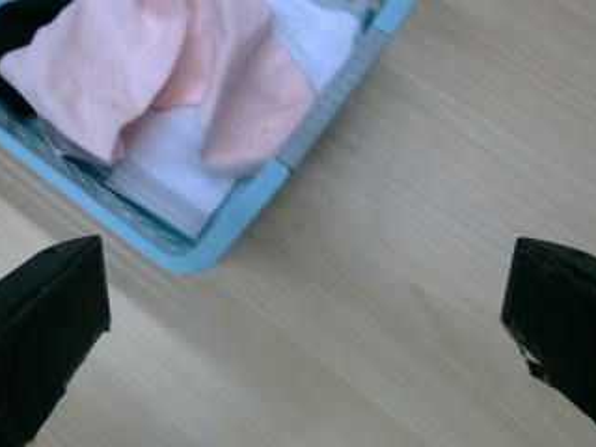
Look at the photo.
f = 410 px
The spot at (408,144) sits 26.8 centimetres from the camera.
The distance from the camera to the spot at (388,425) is 23.8 centimetres.
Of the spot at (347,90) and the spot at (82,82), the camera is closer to the spot at (347,90).
